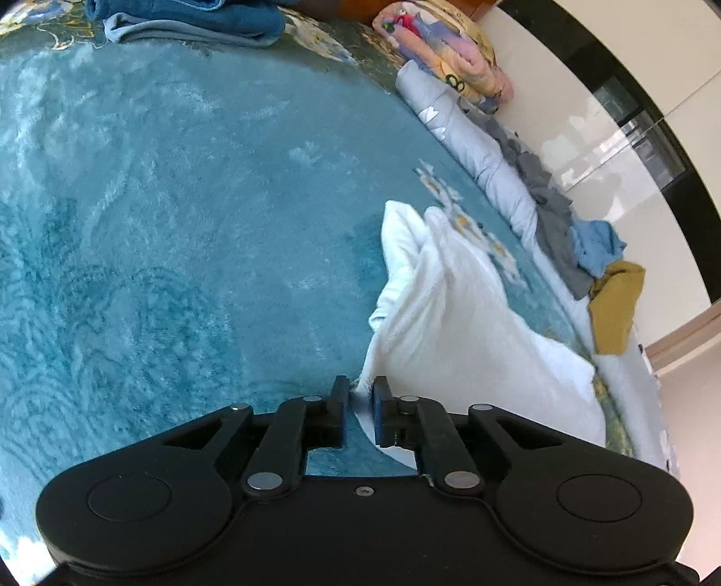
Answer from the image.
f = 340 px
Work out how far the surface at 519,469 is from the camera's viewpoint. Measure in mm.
~61 millimeters

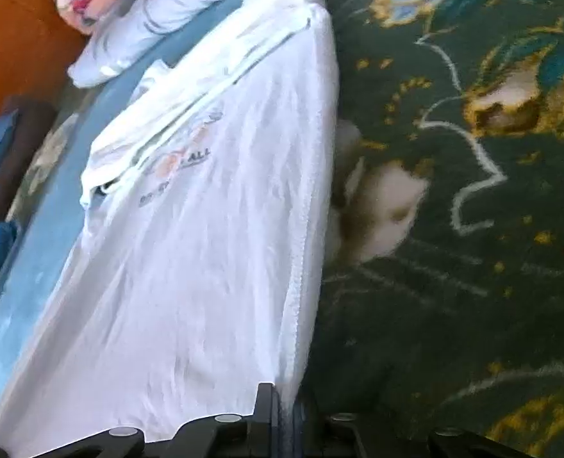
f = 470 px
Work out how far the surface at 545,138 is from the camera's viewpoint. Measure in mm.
~163 millimeters

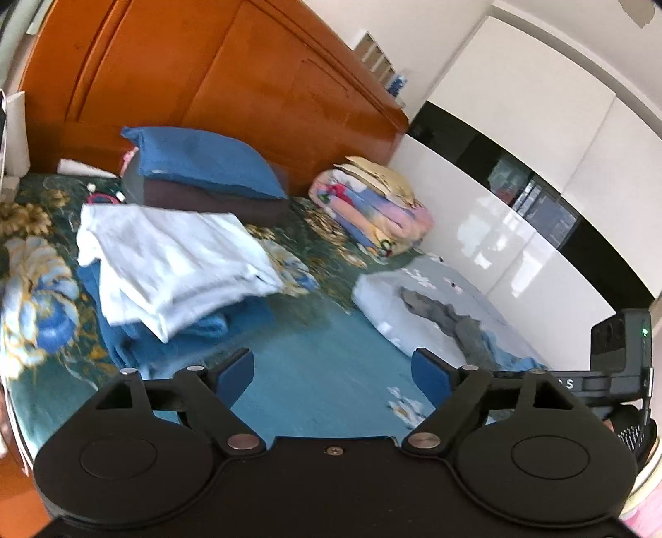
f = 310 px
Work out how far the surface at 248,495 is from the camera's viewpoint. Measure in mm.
~44 millimeters

